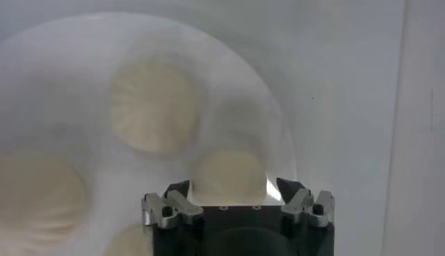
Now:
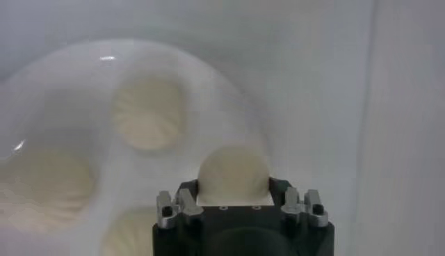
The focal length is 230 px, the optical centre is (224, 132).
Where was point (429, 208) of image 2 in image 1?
out of view
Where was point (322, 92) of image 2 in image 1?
[353, 80]
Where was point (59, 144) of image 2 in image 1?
[40, 148]
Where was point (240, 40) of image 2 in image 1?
[260, 18]
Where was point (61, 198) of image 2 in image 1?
[45, 216]
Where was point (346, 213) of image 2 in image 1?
[382, 220]
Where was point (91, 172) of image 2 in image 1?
[82, 183]
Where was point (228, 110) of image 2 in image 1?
[249, 102]
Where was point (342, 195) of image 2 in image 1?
[377, 200]
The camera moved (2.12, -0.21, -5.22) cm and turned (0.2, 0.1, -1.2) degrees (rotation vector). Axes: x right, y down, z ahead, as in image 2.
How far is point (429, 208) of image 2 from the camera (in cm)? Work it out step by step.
Same point in image 1: out of view, so can't triangulate
Depth by eye ≈ 43.3 cm
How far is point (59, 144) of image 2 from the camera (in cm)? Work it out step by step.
Same point in image 1: (40, 148)
Lens distortion: small
Corrected for the turn = (40, 148) rotated by (-0.2, -0.1, 1.2) degrees = (39, 145)
Disparity in x = 39 - 59 = -20 px
Pixels from centre = 39 - 224 = -185 px
Depth = (focal length * move right - pixels from centre * move ahead) / disparity = (230 * 2.12 - (-185) * (-5.22)) / (-20) = (487.6 - 965.7) / (-20) = -478.1 / (-20) = 23.9 cm
